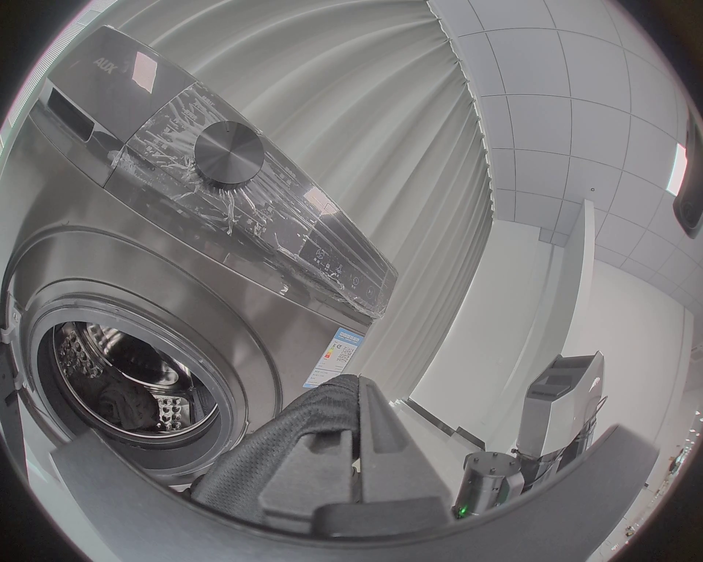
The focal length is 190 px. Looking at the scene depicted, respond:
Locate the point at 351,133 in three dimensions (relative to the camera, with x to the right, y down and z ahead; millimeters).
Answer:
(1, -588, 642)

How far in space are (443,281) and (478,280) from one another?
1.098 metres

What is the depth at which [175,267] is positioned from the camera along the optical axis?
0.422 ft

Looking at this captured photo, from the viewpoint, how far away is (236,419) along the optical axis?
0.204 meters

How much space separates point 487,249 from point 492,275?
0.388m

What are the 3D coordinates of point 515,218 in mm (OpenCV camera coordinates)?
(2294, -874, 2070)

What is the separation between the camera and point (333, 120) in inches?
21.94

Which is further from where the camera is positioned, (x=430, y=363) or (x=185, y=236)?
(x=430, y=363)

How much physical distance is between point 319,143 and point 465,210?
55.65 inches

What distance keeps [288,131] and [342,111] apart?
0.217 meters

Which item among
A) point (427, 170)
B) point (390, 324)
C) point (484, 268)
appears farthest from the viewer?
point (484, 268)

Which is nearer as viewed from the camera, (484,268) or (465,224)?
(465,224)

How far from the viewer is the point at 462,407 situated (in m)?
1.731

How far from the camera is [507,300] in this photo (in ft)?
6.221

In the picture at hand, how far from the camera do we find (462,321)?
210.2 cm

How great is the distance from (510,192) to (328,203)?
2789mm

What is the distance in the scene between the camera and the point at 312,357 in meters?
0.251

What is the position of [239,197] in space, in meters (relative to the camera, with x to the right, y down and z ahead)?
(-0.096, -0.071, 0.140)

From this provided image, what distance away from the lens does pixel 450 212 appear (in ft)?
4.088

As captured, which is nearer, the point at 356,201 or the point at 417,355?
the point at 356,201

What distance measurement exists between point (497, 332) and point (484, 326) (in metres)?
0.172

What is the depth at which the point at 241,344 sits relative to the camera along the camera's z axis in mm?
190

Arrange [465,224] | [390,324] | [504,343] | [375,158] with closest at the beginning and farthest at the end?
1. [375,158]
2. [390,324]
3. [465,224]
4. [504,343]
